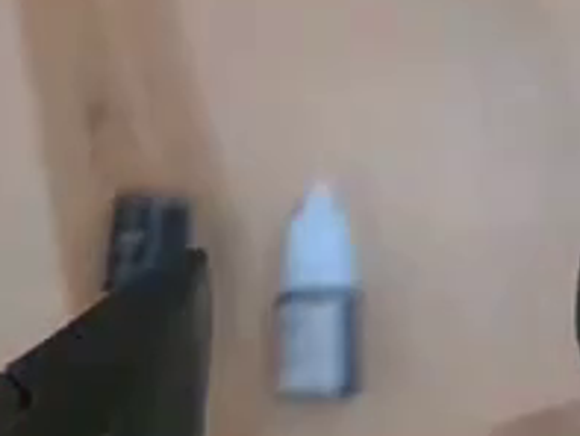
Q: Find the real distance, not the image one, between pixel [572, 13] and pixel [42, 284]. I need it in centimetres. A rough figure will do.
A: 15 cm
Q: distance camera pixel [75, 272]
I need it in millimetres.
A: 226 mm
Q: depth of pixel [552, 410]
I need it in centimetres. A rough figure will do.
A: 23 cm
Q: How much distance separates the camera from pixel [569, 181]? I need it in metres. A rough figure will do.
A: 0.24 m
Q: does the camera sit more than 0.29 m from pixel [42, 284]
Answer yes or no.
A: No
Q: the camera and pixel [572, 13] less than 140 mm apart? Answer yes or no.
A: No
